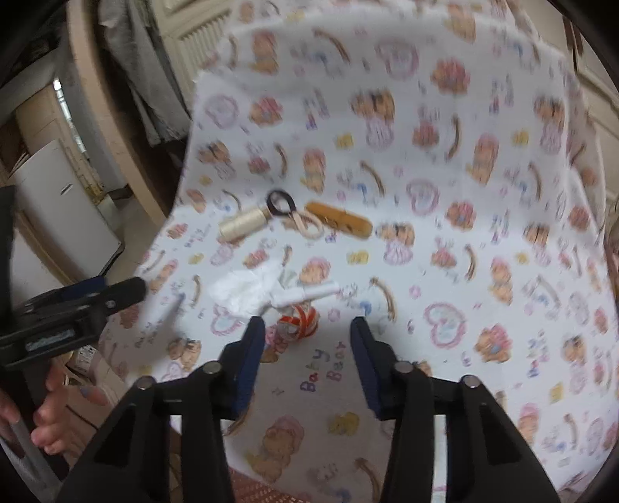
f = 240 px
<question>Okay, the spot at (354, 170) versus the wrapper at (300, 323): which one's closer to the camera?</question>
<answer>the wrapper at (300, 323)</answer>
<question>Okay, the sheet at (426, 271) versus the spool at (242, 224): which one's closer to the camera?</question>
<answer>the sheet</answer>
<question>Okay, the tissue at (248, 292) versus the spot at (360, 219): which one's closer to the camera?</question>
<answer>the tissue at (248, 292)</answer>
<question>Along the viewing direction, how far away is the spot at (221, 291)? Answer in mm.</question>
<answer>189 millimeters</answer>
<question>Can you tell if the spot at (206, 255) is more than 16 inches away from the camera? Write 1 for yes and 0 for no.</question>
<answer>0</answer>
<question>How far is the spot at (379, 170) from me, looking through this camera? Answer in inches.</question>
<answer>7.9 inches</answer>
